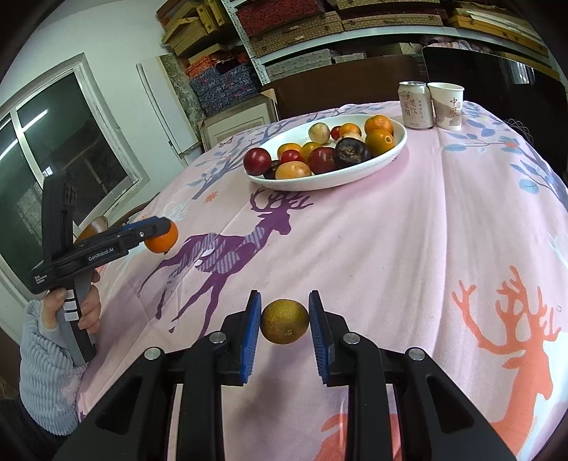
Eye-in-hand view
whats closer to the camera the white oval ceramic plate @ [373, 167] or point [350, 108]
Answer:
the white oval ceramic plate @ [373, 167]
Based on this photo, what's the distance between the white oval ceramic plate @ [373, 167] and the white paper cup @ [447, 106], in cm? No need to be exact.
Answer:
24 cm
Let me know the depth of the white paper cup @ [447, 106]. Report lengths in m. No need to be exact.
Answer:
0.24 m
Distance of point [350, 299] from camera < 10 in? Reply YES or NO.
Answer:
YES
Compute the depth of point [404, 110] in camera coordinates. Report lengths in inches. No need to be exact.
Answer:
12 in
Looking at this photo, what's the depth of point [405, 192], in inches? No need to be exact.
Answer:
8 in
